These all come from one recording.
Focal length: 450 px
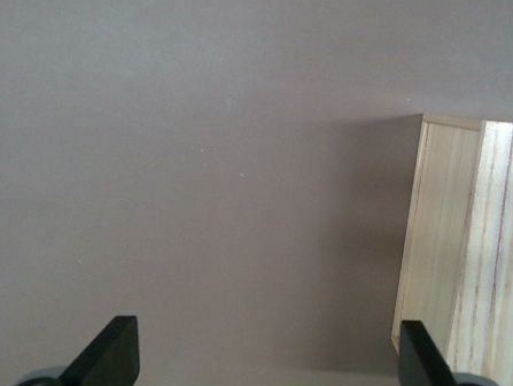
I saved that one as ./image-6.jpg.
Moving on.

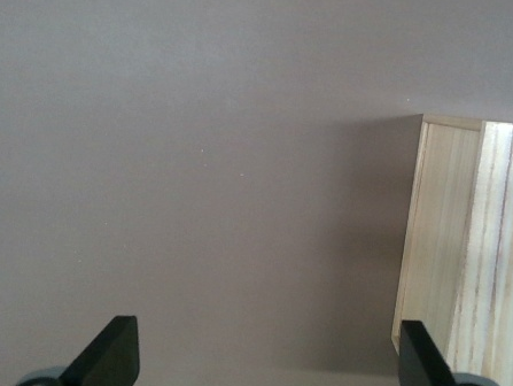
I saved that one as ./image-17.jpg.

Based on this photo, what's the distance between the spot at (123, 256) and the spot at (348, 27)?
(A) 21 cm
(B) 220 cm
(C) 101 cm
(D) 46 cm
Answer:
(D)
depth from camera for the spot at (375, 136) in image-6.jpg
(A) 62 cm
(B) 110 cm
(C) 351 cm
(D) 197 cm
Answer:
(A)
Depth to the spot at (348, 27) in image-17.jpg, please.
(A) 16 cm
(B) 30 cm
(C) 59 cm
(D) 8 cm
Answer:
(C)
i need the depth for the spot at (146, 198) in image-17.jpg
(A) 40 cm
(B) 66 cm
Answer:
(B)
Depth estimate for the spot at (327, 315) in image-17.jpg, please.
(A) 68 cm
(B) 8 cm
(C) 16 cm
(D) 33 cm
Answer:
(A)
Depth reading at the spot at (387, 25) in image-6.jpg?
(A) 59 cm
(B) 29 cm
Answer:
(A)
